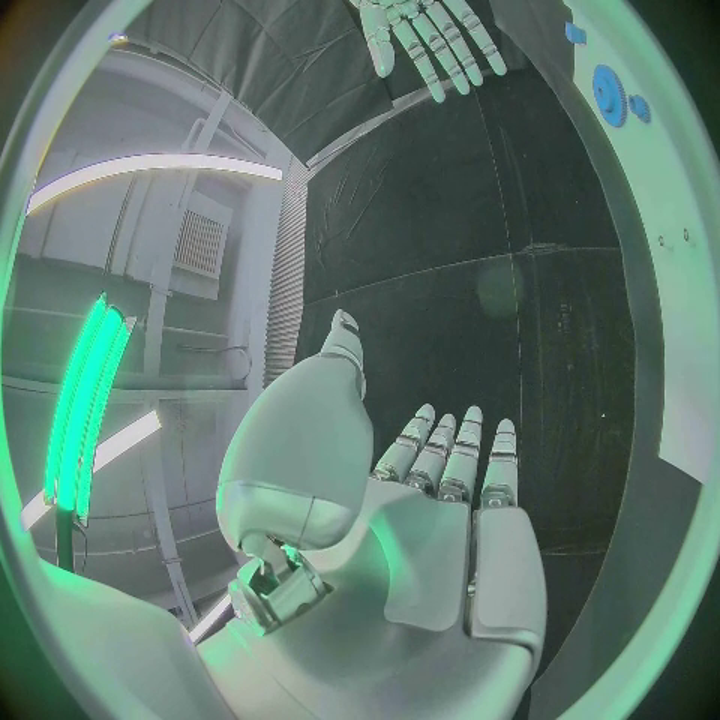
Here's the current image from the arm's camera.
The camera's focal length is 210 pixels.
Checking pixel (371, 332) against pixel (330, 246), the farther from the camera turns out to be pixel (330, 246).
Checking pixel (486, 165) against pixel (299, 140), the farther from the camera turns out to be pixel (299, 140).
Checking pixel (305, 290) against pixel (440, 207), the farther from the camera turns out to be pixel (305, 290).
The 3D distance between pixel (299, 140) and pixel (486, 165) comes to 106 centimeters.
